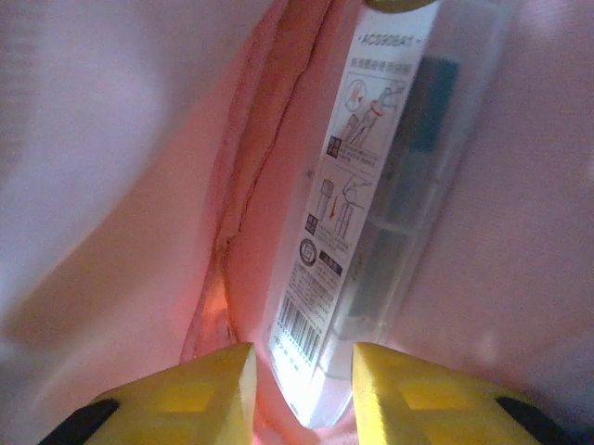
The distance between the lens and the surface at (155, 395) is 7 cm.
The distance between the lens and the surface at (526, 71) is 6 cm.
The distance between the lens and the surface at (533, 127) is 6 cm.
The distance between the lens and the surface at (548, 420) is 6 cm.
